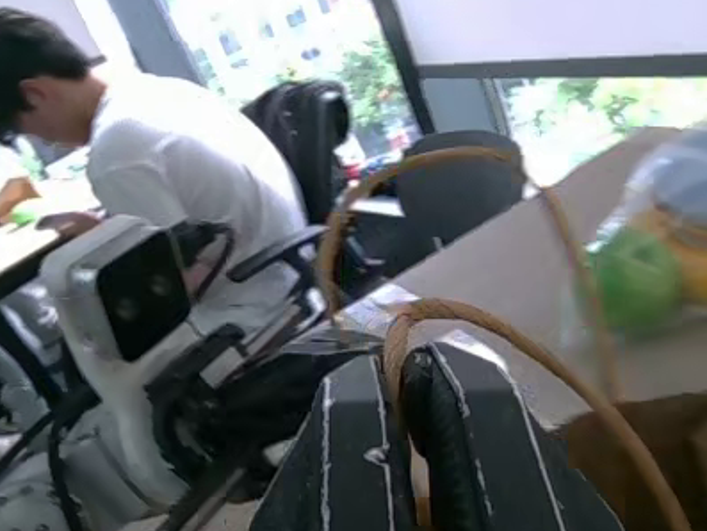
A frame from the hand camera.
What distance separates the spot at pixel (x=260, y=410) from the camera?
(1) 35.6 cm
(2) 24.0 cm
(2)
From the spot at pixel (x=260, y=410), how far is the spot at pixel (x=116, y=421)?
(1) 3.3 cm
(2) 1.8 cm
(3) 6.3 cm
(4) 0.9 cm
(3)
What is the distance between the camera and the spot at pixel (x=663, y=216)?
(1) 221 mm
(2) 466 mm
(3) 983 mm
(2)
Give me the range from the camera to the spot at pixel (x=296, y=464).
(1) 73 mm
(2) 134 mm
(1)
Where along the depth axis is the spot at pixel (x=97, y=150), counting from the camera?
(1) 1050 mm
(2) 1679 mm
(1)
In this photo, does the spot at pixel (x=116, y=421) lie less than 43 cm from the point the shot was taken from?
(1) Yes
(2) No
(1)
